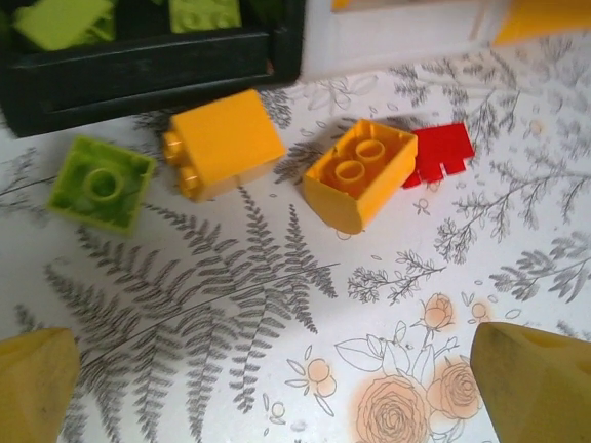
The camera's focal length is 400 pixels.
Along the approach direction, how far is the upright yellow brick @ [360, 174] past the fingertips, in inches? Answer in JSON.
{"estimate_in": 3.8}

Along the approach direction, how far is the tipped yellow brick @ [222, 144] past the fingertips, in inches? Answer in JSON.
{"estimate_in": 3.4}

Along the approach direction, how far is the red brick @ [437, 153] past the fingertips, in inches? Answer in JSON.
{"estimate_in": 4.5}

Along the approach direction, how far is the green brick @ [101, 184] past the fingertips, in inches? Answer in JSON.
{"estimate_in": 2.9}

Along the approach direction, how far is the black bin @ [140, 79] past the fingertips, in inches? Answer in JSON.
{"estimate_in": 3.5}

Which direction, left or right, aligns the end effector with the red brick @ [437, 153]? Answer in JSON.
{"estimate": "right"}

